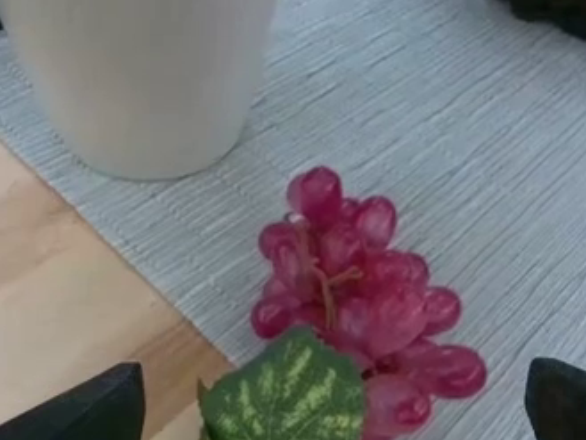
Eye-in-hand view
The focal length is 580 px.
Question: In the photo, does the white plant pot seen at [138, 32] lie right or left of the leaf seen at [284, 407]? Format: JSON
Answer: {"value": "left"}

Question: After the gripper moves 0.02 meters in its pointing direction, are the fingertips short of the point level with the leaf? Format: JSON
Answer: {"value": true}

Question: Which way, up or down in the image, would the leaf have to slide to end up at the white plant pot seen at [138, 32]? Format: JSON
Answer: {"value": "up"}

